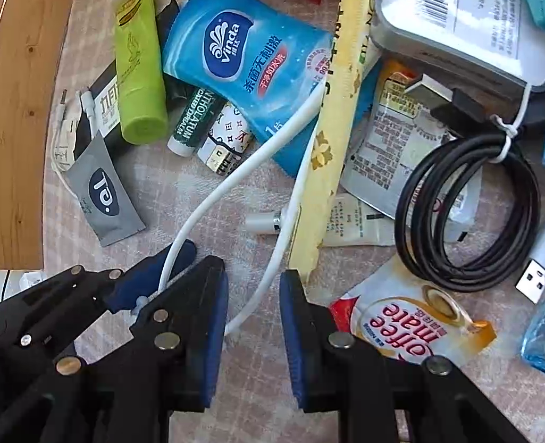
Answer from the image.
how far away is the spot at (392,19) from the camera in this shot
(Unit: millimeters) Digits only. 81
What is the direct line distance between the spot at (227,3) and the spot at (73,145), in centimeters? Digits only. 17.3
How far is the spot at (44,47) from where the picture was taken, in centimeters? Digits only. 26.5
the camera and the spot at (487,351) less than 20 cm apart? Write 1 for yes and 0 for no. 1
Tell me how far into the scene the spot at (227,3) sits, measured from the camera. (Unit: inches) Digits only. 5.5
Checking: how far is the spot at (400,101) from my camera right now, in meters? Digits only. 0.111
